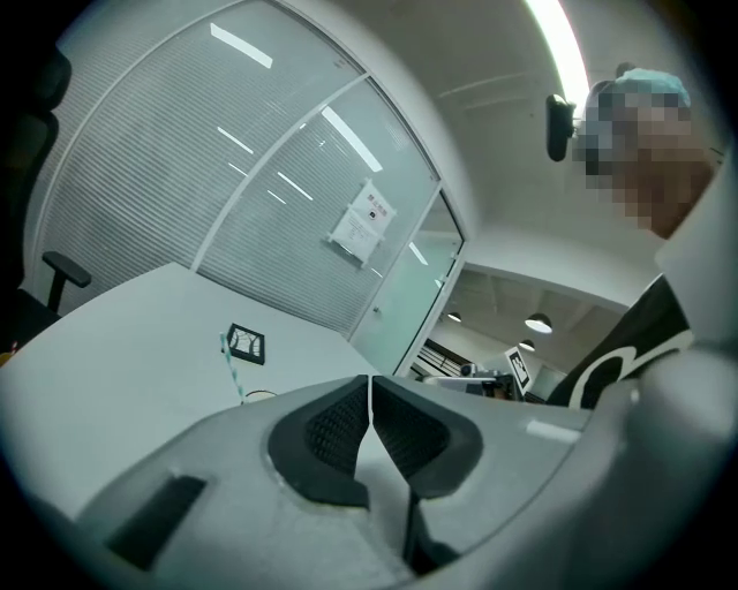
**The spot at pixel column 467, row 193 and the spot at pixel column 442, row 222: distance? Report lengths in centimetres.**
59.2 cm

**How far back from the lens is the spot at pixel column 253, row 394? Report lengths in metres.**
0.287 m

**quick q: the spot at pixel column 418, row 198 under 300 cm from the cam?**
Yes

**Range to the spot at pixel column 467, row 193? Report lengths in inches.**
69.0 in

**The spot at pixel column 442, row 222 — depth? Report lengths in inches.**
67.5 in

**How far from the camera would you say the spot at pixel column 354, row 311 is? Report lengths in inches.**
50.5 in

